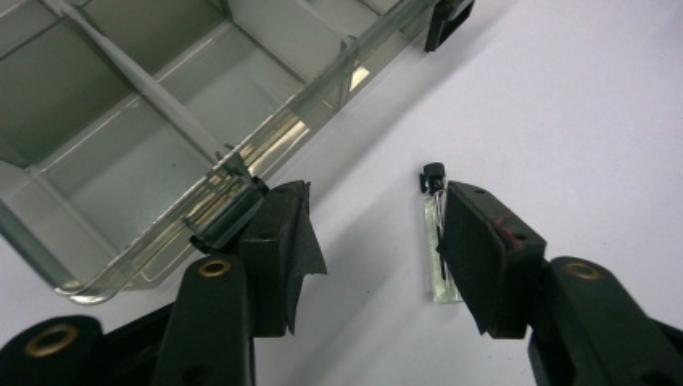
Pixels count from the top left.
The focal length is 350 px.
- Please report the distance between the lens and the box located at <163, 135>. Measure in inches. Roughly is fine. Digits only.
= 5
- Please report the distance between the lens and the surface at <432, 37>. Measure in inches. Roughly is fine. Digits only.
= 6
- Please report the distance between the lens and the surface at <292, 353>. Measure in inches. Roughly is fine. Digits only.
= 5
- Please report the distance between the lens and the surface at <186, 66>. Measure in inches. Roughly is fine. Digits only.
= 6
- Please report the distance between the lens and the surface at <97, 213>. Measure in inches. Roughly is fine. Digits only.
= 5
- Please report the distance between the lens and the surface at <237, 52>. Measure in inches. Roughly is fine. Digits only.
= 6
